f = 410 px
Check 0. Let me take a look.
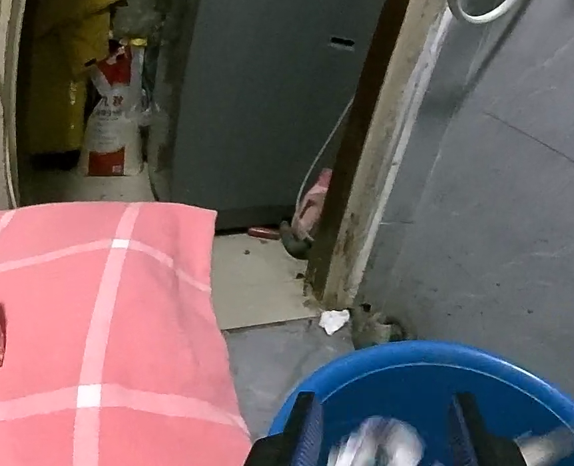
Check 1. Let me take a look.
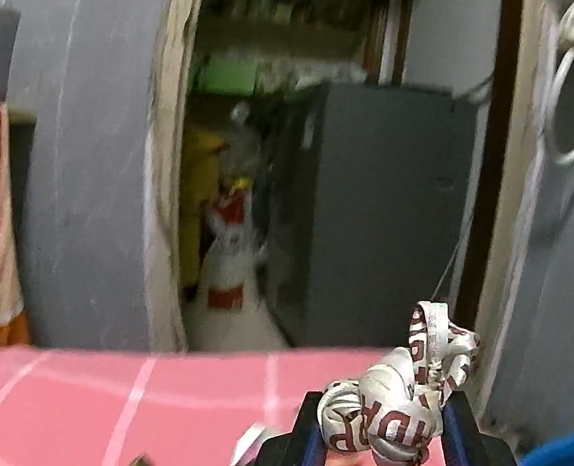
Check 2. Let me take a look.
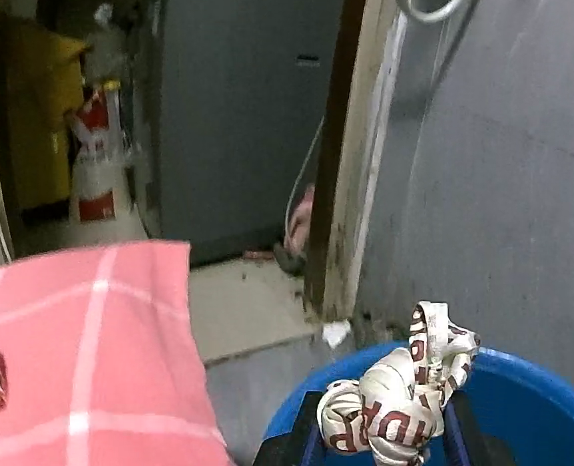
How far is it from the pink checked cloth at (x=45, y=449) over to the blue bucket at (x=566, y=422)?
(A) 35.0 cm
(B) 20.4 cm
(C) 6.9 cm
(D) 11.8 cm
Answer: A
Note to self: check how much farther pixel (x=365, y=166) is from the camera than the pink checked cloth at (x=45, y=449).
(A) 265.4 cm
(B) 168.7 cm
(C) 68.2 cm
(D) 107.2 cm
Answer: C
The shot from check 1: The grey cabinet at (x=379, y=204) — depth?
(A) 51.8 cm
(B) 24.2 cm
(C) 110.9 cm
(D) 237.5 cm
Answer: C
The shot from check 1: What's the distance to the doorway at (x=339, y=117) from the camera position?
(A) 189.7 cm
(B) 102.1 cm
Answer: B
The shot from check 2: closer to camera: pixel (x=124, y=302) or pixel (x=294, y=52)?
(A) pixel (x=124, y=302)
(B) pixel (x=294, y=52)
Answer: A
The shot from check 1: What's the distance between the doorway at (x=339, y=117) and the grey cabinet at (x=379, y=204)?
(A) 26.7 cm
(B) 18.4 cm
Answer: A
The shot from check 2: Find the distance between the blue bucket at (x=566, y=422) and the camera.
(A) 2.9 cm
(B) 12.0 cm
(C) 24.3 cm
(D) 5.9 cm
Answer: C
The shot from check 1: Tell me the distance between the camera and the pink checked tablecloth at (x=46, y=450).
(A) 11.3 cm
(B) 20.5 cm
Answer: B
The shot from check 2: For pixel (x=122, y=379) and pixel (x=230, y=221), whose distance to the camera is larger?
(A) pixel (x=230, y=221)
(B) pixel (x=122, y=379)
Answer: A
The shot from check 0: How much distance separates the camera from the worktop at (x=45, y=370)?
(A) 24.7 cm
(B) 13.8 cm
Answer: B
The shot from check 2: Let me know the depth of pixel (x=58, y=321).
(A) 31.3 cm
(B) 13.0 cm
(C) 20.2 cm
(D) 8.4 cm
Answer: C
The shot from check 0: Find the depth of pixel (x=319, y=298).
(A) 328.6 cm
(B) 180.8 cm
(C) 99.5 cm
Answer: C
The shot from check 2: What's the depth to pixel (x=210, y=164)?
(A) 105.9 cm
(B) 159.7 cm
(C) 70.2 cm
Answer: A
